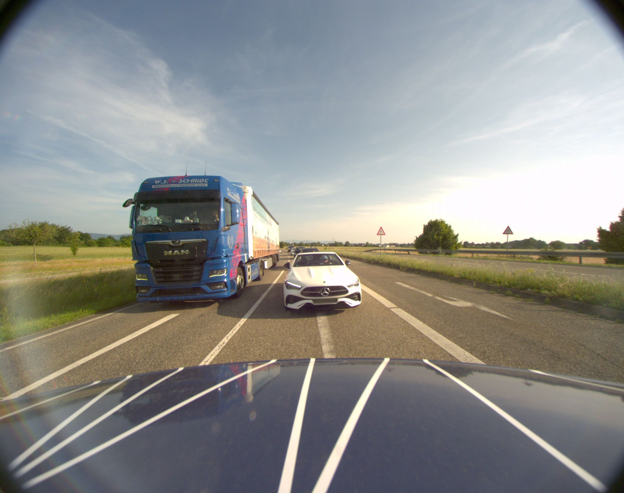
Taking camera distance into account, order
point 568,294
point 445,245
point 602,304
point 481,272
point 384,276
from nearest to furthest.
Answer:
point 602,304, point 568,294, point 481,272, point 384,276, point 445,245

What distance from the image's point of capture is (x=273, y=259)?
16909mm

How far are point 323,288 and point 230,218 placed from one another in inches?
128

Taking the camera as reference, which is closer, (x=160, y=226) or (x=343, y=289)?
(x=343, y=289)

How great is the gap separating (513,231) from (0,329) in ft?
90.3

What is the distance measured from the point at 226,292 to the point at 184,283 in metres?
1.06

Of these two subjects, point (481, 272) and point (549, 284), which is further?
point (481, 272)

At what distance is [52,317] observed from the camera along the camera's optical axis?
248 inches

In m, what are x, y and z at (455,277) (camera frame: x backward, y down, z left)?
(-8.81, 1.16, -5.71)

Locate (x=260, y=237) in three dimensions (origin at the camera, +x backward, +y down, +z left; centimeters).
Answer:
(-1071, -56, 258)

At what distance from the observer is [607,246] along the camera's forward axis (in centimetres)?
1790

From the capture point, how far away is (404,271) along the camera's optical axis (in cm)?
1239

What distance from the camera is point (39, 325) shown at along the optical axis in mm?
5744

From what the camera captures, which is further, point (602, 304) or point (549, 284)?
point (549, 284)

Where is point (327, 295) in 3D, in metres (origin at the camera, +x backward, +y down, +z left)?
(-4.78, 1.02, -0.31)

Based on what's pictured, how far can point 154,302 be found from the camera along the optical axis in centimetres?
555

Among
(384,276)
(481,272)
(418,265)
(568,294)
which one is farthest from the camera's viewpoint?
(418,265)

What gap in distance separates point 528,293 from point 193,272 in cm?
891

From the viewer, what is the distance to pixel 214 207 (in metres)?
5.82

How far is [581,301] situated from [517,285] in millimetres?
1948

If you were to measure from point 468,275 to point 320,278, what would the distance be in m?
7.17

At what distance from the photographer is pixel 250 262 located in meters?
8.60

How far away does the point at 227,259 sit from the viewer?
6070mm
